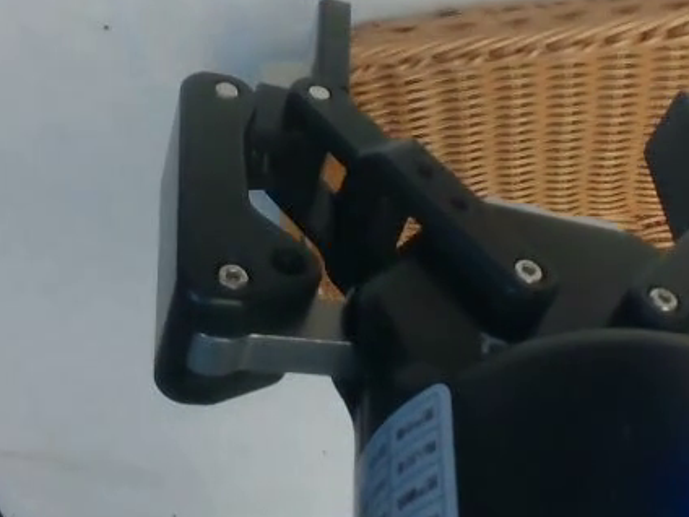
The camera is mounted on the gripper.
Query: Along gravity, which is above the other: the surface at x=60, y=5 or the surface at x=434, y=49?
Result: It's the surface at x=434, y=49.
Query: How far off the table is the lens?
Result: The camera is at 40.9 centimeters.
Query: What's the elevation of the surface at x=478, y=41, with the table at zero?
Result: It's 6.3 centimeters up.
